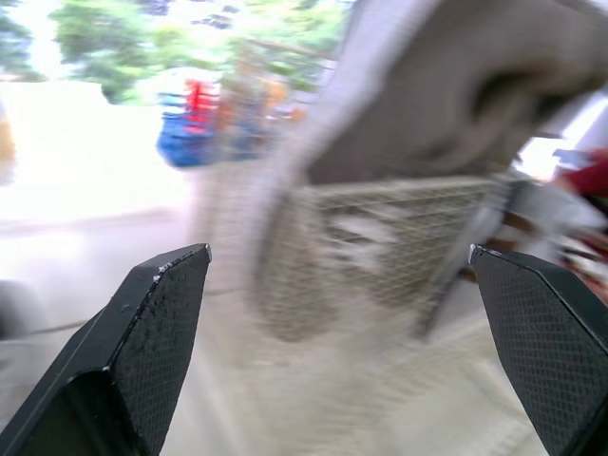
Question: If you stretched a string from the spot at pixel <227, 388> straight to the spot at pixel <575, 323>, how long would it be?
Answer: 0.244 m

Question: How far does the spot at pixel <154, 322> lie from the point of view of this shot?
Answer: 0.068 m

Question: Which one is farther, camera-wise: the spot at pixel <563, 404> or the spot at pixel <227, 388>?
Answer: the spot at pixel <227, 388>

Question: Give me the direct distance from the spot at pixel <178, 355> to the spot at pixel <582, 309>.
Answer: 0.077 m

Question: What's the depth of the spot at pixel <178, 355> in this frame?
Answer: 0.078 m

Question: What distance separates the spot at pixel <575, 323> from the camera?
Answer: 0.063 m

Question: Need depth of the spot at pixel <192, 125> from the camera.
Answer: 0.495 m

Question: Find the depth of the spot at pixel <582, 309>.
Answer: 0.064 m

